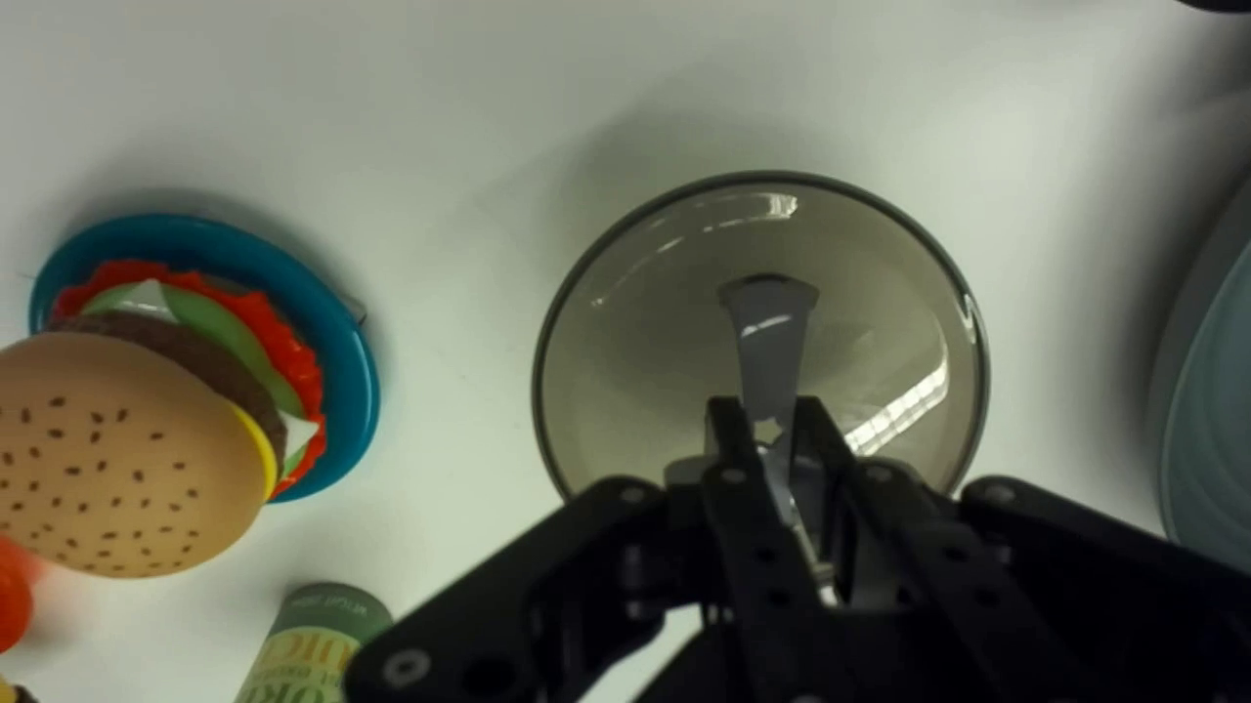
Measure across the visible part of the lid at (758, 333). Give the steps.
Physical size ≈ 10.8 cm
Edges: (540, 336), (985, 330)
Size in pixels = √((985 − 540)² + (336 − 330)²) = 445 px
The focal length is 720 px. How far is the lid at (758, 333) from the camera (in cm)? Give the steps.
Distance from the camera = focal length × physical size / size in pixels = 720 × 10.8 / 445 = 17.5 cm
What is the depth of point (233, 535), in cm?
19.1
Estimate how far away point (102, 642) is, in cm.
29.1
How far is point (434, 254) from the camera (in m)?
0.210
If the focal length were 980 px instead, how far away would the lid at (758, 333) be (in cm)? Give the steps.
Distance from the camera = focal length × physical size / size in pixels = 980 × 10.8 / 445 = 23.8 cm
